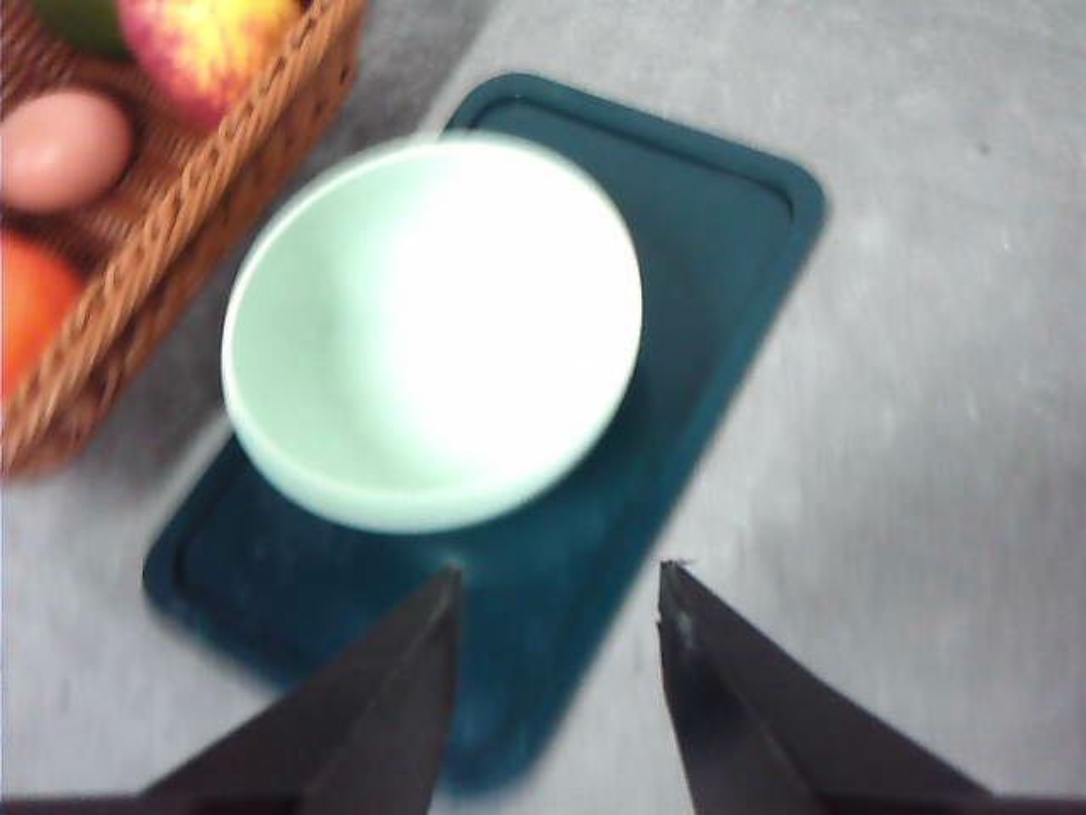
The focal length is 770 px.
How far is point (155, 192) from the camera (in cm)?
34.6
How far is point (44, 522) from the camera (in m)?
0.303
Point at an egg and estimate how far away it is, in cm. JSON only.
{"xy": [65, 140], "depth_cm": 31.5}
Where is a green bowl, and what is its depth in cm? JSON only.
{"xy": [431, 335], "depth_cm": 29.3}
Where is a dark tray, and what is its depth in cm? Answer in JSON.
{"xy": [277, 584], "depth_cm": 27.8}
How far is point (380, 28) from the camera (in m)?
0.369
